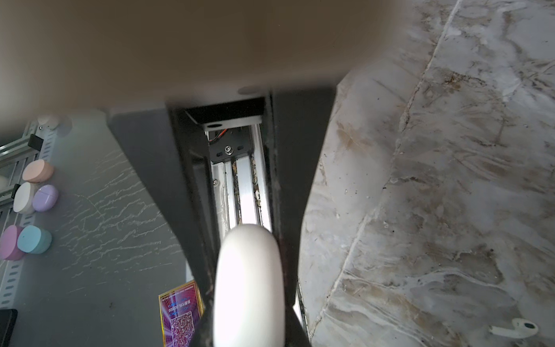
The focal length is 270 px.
**Question:** From where this photo was taken, how far away is the surface at (84,345) in cm? A rough figure will do. Number only.
**Answer:** 35

**Question:** So how far away from us is the surface at (7,270) in this picture in cm? A rough figure will do. Number only.
**Answer:** 44

**Question:** Now determine: the surface at (494,331) or the surface at (188,221), which is farther from the camera?
**Answer:** surface at (494,331)

